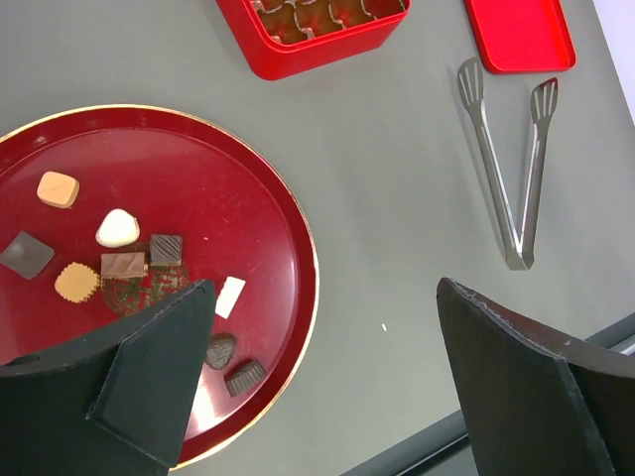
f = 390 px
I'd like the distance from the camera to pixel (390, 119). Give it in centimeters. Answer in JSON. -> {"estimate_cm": 45.9}
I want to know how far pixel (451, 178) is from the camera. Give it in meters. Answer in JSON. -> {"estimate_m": 0.479}
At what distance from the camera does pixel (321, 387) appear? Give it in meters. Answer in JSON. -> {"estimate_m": 0.382}
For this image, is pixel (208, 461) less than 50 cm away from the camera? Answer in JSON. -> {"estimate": true}
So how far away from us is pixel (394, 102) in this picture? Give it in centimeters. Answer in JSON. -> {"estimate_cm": 46.4}
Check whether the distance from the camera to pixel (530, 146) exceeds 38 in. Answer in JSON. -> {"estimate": false}
